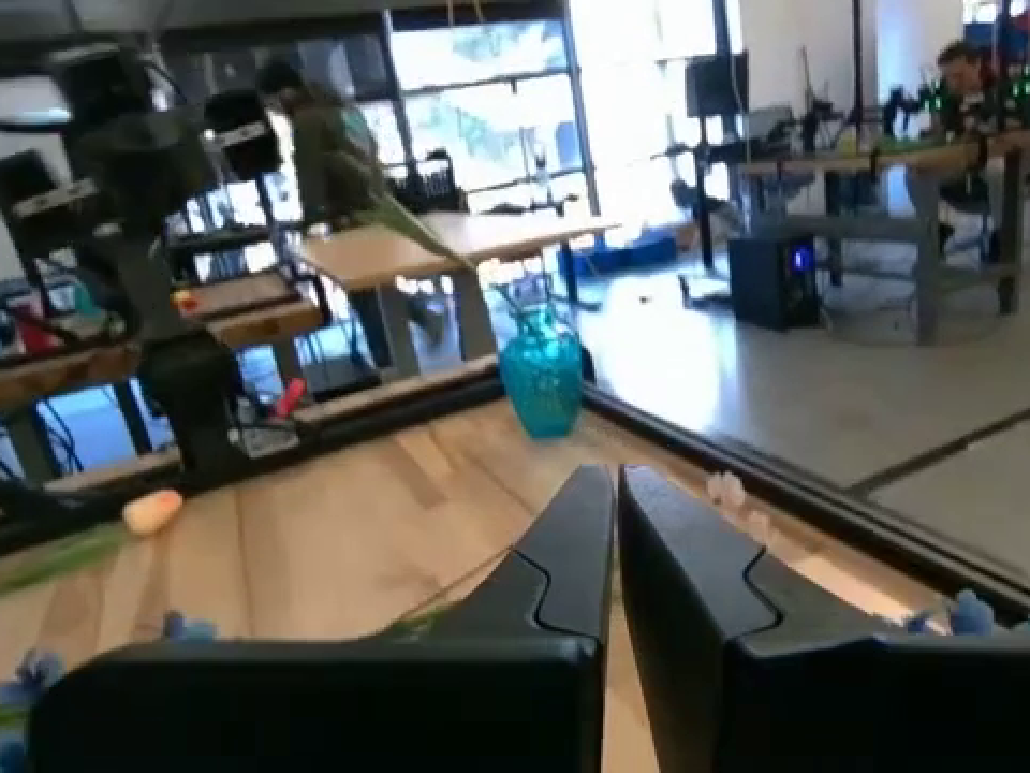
Before I pick it up, is the blue vase wider than 20 centimetres? Yes or no?
=> no
What length does the blue vase have?
=> ~12.6 centimetres
Work out which of the blue sprig seen at column 3, row 696 and the blue vase is closer to the camera.
=> the blue sprig
